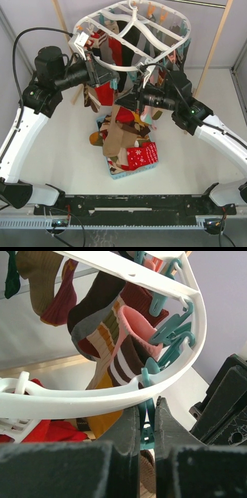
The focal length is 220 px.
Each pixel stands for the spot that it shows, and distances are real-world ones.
Distance (the spot at pixel x=53, y=332, the spot at pixel x=138, y=403): 58.6 cm
viewer distance to the spot at pixel x=33, y=316: 65.2 cm
sensor-to-spot at pixel x=53, y=332 distance: 65.2 cm
deeper of the spot at pixel x=47, y=414 and the spot at pixel x=104, y=450: the spot at pixel x=47, y=414
the spot at pixel x=13, y=309 or the spot at pixel x=237, y=434 farther away: the spot at pixel x=13, y=309
